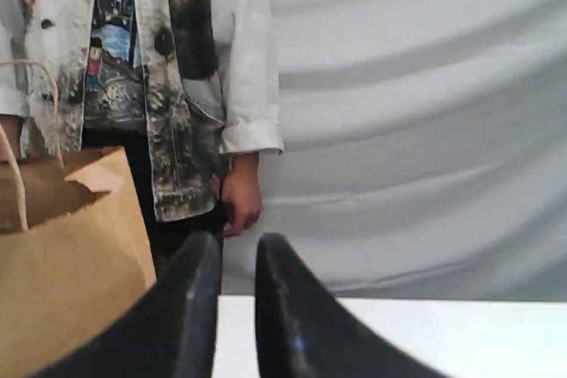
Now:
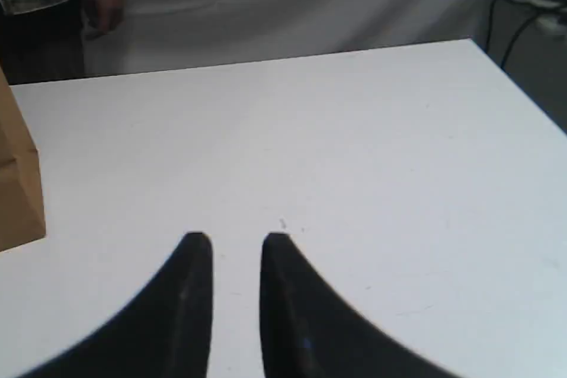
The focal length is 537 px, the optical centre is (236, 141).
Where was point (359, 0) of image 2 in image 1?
[506, 206]
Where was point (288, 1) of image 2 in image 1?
[427, 204]
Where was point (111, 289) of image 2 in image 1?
out of view
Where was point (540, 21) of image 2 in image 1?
out of view
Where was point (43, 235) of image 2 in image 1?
out of view
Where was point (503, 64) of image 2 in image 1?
out of view
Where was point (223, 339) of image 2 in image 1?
out of view
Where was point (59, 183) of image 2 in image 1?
out of view
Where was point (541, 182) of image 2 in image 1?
out of view
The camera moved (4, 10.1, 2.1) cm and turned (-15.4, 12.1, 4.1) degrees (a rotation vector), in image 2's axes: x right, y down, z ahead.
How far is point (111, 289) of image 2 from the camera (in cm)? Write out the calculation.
Same point in image 1: out of view, so can't triangulate
Depth ≈ 37.0 cm
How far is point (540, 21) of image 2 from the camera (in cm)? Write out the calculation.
Same point in image 1: out of view, so can't triangulate
Depth ≈ 105.0 cm
